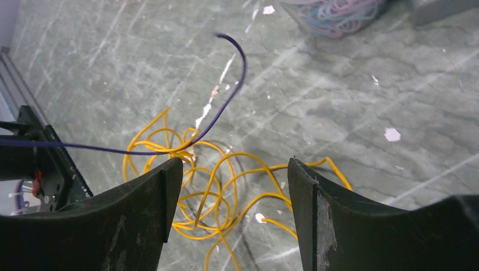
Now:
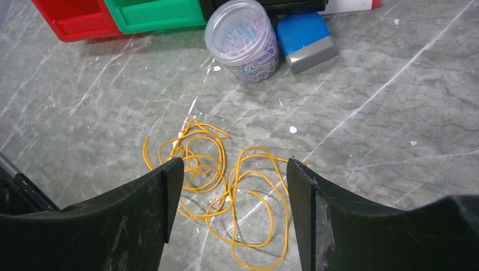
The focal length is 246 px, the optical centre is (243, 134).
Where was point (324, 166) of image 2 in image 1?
hidden
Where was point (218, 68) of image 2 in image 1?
[271, 10]
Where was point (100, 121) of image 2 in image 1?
[116, 77]
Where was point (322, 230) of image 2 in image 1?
on the gripper
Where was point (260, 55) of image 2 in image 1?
out of view
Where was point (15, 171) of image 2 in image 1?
[45, 122]
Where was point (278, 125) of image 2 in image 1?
[364, 122]
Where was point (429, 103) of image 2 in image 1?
out of view
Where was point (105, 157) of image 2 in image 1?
[120, 124]
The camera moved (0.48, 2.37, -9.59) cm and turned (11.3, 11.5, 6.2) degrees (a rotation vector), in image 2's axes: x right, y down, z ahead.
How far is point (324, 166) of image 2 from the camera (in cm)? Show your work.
In image 1: hidden, so can't triangulate
Depth by eye ≈ 21.7 cm
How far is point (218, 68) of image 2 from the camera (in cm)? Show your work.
In image 1: (271, 10)
Lens distortion: small
Without the rotation = (271, 10) rotated by (-11.3, -11.5, -6.2) degrees = (211, 66)
Parallax in x = 211 − 218 = -7 px, too small to triangulate
Depth by eye ≈ 27.5 cm
